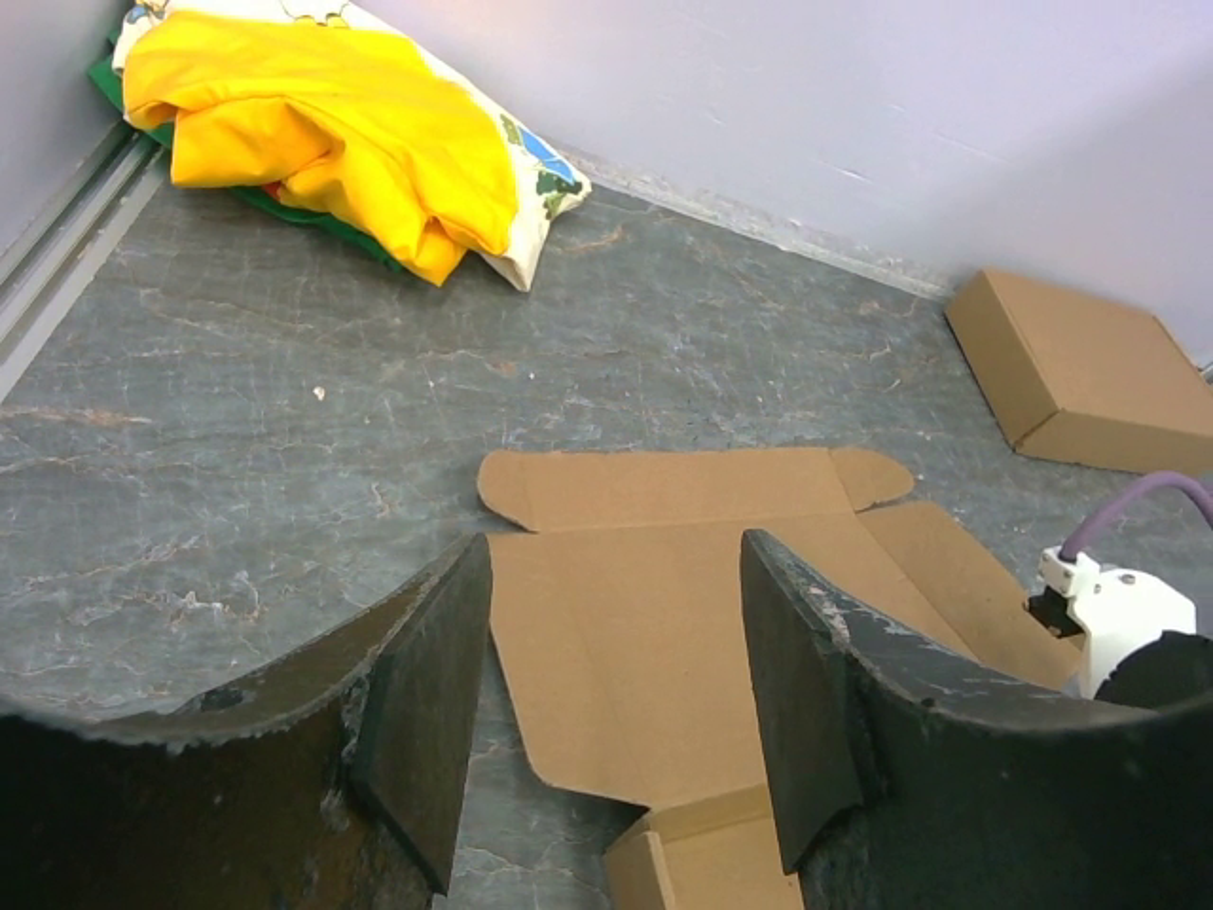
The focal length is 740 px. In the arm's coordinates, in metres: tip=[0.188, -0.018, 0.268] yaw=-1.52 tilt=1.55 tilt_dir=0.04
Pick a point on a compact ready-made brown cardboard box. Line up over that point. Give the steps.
Compact ready-made brown cardboard box: pixel (616, 598)
Going straight down, the gripper lands at: (411, 825)
Gap right in the picture ≈ 0.095 m
Gap up in the picture ≈ 0.124 m
Picture right, in the arm's axes = (cos(yaw), sin(yaw)) = (cos(-1.52), sin(-1.52)) = (0.051, -0.999)
Picture up, in the arm's axes = (-sin(yaw), cos(yaw)) = (0.999, 0.051)
Move = gap right × picture right + gap up × picture up = 0.095 × (0.051, -0.999) + 0.124 × (0.999, 0.051) = (0.129, -0.089) m
Target = tip + move = (0.188, -0.018) + (0.129, -0.089) = (0.317, -0.107) m
Length of the move = √(0.129² + (-0.089)²) = 0.157 m
Lined up to begin with (within 0.02 m)? 0.157 ≥ 0.02, so no
